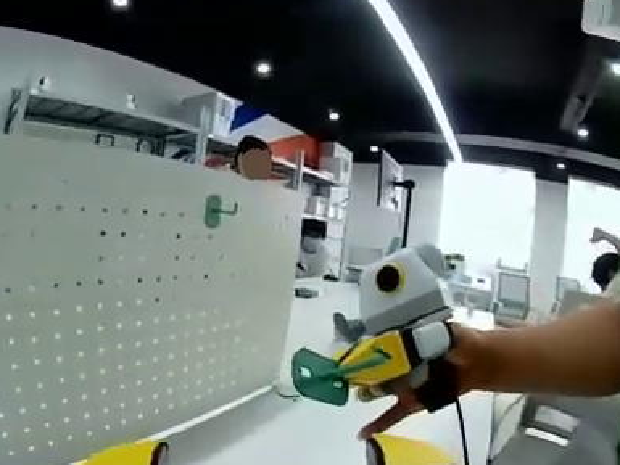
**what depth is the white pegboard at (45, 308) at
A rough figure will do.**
It's about 247 millimetres away.

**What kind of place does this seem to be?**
It looks like an indoor office or workshop with a dark ceiling, shelves, chairs and bright windows.

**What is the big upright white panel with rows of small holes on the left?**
It is a pegboard.

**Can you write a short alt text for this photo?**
A person's arm with a gray and yellow gripper device holds a green piece in front of a white board in a bright room.

